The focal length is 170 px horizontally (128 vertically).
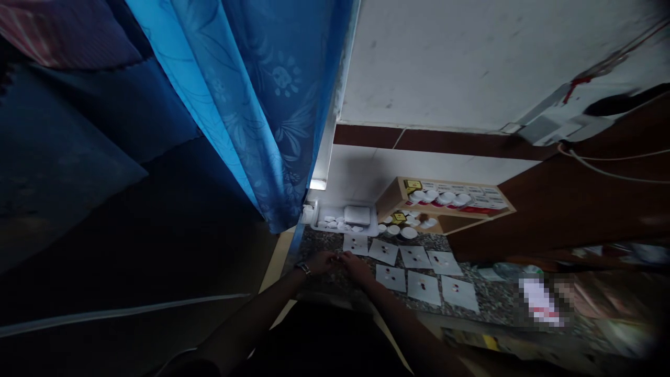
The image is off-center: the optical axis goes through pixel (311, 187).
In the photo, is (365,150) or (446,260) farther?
(446,260)

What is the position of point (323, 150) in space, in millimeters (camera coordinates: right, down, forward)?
(43, -176, 592)

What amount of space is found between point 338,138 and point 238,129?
9.54 inches

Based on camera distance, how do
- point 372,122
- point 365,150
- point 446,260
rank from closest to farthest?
point 372,122 < point 365,150 < point 446,260

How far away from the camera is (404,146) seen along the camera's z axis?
43.7 cm

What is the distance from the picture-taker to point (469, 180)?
1.700 feet

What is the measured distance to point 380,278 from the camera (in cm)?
57.8

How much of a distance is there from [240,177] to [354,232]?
534 millimetres

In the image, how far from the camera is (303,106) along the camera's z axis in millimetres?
261

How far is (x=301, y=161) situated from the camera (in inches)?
15.93

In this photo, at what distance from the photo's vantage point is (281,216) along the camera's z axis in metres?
0.805

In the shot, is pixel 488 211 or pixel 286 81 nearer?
pixel 286 81

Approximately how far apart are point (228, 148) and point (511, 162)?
0.752 meters

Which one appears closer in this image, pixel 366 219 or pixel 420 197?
pixel 420 197

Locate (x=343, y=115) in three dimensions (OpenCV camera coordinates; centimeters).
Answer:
(7.5, -22.8, 39.4)

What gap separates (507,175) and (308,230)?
686 mm

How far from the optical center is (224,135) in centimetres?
41.3

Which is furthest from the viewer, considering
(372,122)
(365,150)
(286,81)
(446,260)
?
(446,260)

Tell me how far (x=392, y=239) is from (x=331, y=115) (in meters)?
0.655

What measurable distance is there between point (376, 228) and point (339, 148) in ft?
1.464

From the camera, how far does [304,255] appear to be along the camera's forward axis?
2.082 ft

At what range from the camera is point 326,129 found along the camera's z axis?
0.514m

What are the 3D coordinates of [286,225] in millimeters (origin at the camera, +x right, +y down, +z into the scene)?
(-146, 295, 945)
